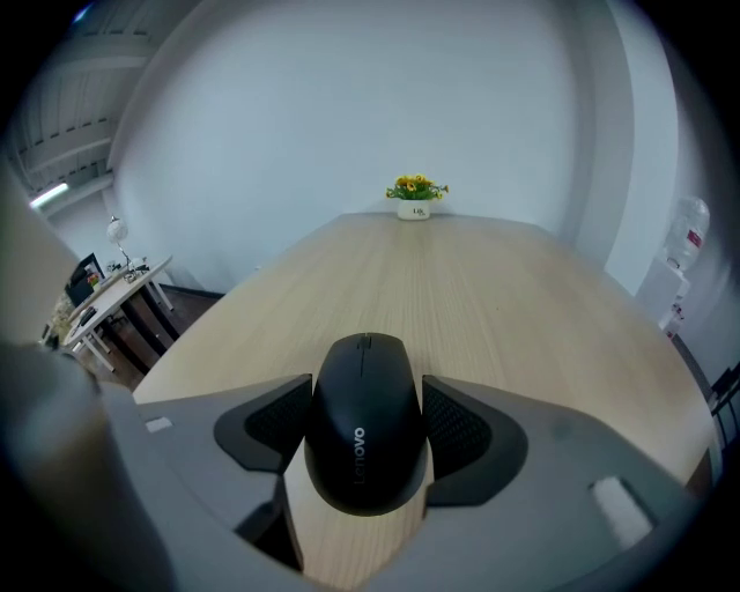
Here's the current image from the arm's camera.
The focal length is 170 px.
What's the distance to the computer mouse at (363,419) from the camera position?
It's about 7.9 centimetres away.
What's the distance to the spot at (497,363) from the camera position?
It's about 14.7 centimetres away.
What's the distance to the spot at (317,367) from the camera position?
It's about 16.4 centimetres away.
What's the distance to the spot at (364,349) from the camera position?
It's about 11.4 centimetres away.
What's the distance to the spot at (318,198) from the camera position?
It's about 79.4 centimetres away.
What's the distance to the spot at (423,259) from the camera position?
It's about 34.6 centimetres away.
